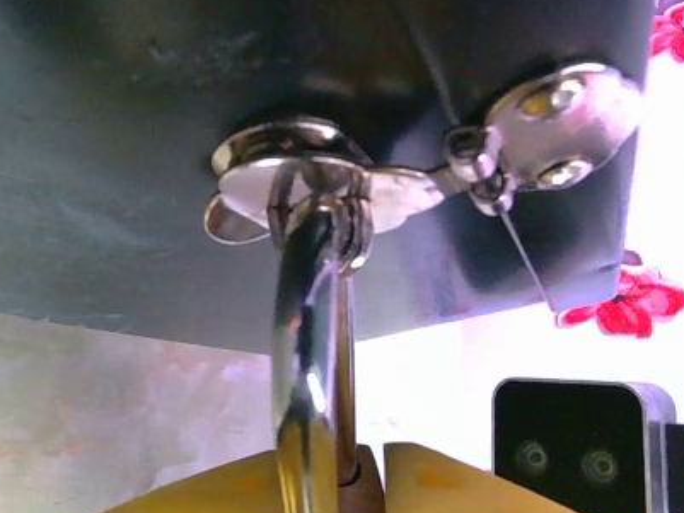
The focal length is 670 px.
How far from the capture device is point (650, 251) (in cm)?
62.4

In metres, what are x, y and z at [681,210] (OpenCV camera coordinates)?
(0.315, -0.043, 0.624)

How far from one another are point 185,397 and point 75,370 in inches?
1.84

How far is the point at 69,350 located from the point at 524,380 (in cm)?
11.7

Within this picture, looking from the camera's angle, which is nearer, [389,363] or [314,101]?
[314,101]

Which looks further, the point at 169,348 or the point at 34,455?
the point at 169,348

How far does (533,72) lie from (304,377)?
3.5cm

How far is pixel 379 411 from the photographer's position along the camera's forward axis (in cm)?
37.0

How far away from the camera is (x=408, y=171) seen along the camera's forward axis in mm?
73

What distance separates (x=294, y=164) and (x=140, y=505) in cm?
4.1

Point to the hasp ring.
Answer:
(294, 166)

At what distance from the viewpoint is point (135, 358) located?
17.6 cm

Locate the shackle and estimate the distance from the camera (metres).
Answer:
[304, 368], 0.062 metres

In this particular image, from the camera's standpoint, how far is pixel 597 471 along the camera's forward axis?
0.17m

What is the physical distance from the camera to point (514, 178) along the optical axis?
72 mm

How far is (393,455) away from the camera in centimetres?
8.7

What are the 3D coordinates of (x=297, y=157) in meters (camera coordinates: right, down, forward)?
(-0.004, -0.009, 0.064)

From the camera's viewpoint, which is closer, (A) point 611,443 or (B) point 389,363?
(A) point 611,443

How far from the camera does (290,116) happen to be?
0.06m
